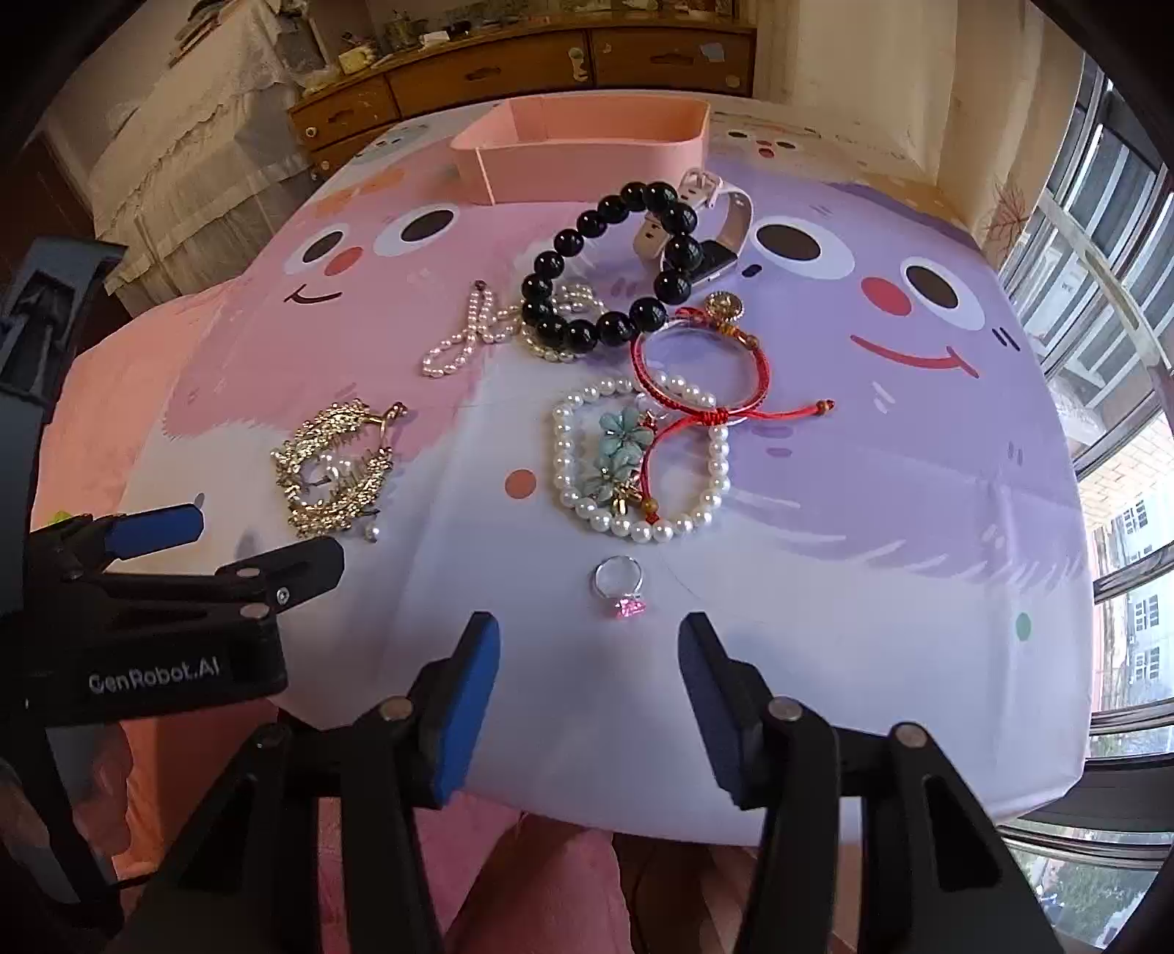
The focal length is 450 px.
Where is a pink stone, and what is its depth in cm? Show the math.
Pixel: (621, 583)
Edge pixels: (614, 556), (620, 617)
Size in the image = √((620 − 614)² + (617 − 556)²) = 61 px
Physical size ≈ 2.2 cm
Distance from the camera = focal length × physical size ÷ size in the image = 450 × 2.2 ÷ 61 = 16.2 cm
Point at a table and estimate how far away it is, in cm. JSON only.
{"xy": [916, 557], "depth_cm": 14.3}
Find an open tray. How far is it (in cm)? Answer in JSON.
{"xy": [587, 158], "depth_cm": 21.7}
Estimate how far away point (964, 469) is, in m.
0.153
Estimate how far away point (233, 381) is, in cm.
23.6
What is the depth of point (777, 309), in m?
0.197
